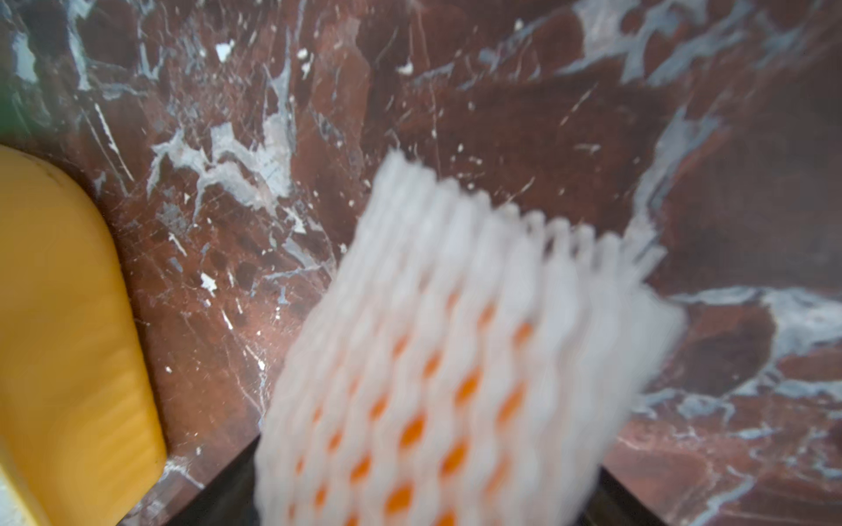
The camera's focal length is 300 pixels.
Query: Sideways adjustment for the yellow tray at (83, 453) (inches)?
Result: 6.7 in to the left
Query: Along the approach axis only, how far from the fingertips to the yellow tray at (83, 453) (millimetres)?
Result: About 32 mm
